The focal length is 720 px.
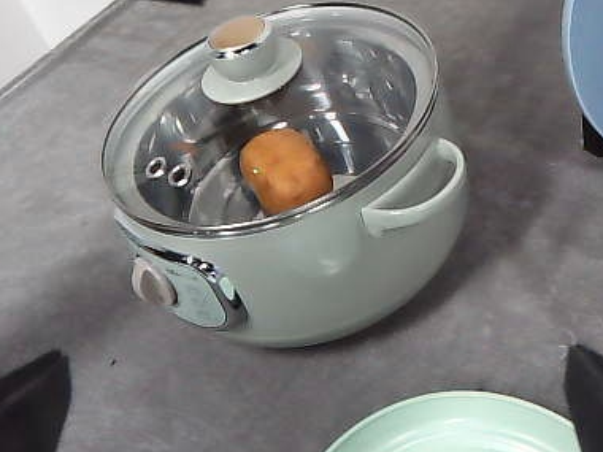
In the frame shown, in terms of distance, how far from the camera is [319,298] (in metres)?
0.449

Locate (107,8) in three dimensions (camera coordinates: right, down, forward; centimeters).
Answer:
(-27.6, -30.9, 101.9)

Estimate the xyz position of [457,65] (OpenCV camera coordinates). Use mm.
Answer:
(152, -155, 687)

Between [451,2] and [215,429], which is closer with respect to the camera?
[215,429]

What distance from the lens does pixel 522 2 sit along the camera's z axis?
2.387 feet

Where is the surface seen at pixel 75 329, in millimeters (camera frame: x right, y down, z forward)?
(-184, 84, 595)

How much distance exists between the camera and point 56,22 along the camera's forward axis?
1.524 m

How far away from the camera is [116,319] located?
0.589 meters

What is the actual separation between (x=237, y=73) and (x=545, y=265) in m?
0.249

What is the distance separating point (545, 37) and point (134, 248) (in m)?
0.442

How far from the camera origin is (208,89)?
1.555 feet

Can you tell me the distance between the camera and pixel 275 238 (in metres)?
0.417

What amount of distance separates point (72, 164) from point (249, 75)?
0.375m

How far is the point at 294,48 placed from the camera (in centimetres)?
47.0

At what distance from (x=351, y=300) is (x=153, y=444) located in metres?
0.171

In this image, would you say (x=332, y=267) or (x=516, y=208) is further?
(x=516, y=208)

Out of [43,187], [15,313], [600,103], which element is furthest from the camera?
[43,187]

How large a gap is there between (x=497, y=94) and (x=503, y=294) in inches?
8.83

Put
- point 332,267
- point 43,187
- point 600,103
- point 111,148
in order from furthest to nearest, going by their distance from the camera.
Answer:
point 43,187, point 111,148, point 600,103, point 332,267

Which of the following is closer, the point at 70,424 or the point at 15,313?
the point at 70,424

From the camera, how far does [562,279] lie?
48.6 centimetres

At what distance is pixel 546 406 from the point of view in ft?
1.411

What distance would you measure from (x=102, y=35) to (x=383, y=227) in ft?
2.235
